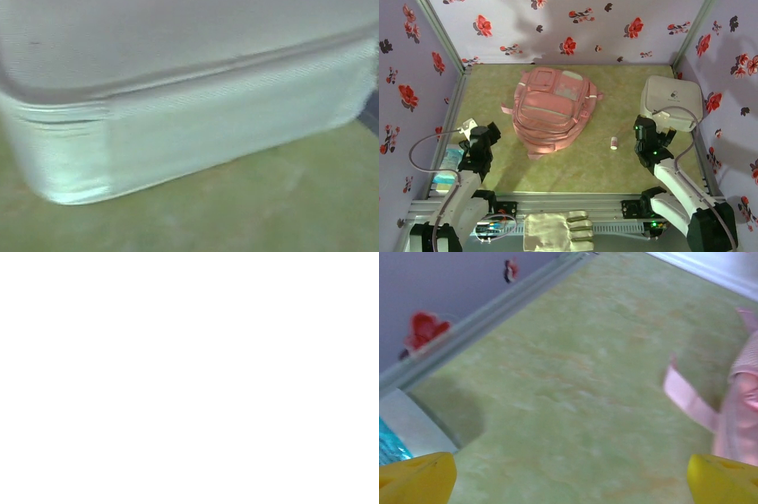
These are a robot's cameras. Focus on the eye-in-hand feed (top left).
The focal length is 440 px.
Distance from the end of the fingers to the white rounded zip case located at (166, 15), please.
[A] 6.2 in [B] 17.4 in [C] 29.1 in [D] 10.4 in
A

